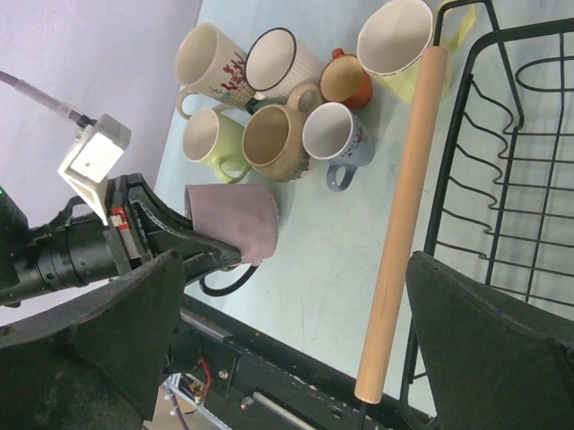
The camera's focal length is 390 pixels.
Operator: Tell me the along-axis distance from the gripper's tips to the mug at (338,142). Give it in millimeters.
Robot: 274
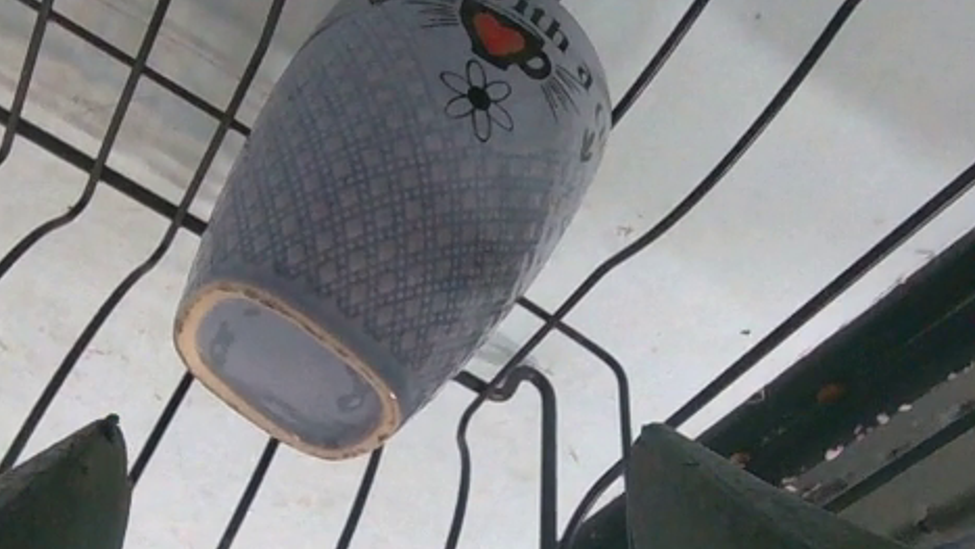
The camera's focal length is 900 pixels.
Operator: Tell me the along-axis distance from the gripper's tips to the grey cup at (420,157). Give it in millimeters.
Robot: 38
